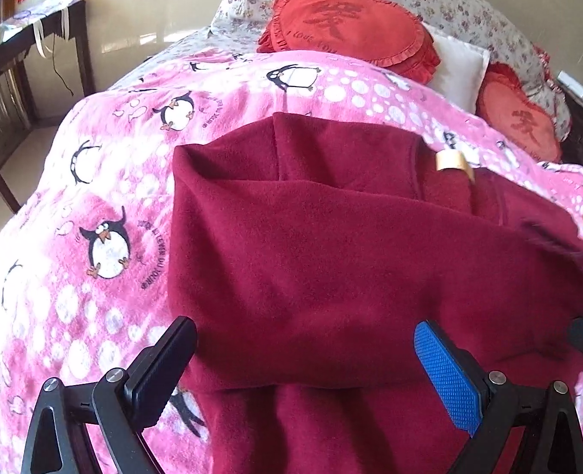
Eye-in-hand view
Okay, how far behind the surface at (x=471, y=314) does the surface at (x=151, y=123) sit? (in m) Answer in JSON.
=> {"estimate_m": 0.053}
am i right that the surface at (x=153, y=68) is further from camera than the surface at (x=185, y=95)
Answer in JSON.
=> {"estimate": true}
How far back from the lens is the surface at (x=250, y=265)? (in m) Answer in JSON.
=> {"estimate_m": 0.145}
Guess how far the surface at (x=451, y=305) is from the lens. (in m) Answer in JSON.
=> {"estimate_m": 0.148}
What is the distance between the camera and the surface at (x=234, y=240)? (in m) Answer in JSON.
=> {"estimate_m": 0.147}
